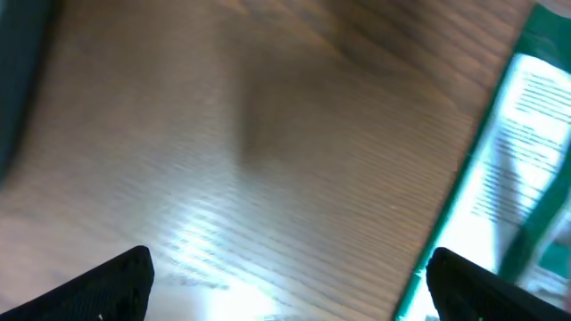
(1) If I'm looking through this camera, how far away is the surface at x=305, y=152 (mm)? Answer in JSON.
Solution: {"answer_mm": 202}
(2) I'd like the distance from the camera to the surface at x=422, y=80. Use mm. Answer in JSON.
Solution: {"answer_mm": 201}
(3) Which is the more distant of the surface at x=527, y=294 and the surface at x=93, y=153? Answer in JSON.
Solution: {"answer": "surface at x=93, y=153"}
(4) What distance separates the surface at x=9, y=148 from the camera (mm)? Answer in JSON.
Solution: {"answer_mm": 188}
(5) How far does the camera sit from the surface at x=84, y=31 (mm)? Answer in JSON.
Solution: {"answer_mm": 186}
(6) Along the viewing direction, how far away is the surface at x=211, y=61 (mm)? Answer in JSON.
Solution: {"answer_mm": 192}
